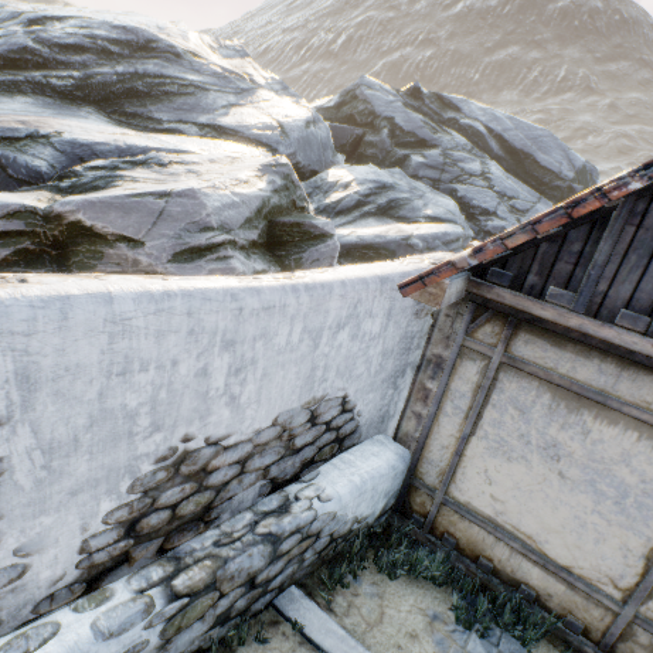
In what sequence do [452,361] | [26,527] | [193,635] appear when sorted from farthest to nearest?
1. [452,361]
2. [193,635]
3. [26,527]

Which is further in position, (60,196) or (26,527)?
(60,196)

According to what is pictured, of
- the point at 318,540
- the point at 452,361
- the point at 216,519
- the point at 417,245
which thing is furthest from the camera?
the point at 417,245

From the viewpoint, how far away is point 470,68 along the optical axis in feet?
265

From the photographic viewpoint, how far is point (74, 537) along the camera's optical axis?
2855 mm

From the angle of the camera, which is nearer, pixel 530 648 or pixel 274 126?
pixel 530 648

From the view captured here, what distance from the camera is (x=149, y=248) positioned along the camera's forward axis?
5.98 m

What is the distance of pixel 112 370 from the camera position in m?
2.55

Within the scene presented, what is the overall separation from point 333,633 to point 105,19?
64.6 ft

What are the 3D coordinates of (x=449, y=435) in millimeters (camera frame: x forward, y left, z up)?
(4976, -1282, -1141)

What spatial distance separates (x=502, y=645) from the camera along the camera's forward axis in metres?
4.53

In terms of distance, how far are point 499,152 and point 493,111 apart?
2.97 metres

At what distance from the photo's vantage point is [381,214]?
48.3 feet

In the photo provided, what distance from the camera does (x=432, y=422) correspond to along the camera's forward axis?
5053 mm

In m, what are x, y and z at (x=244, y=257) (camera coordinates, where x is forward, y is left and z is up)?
(6.66, 1.25, 1.05)

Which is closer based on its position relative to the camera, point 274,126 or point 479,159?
point 274,126

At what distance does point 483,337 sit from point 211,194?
4323 millimetres

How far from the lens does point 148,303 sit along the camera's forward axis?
255cm

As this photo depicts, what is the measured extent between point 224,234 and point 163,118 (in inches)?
367

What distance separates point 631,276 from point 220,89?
51.3ft

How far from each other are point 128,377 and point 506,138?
76.9ft

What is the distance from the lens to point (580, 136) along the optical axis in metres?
62.6

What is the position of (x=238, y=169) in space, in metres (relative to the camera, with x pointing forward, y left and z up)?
(7.87, 1.58, 2.82)
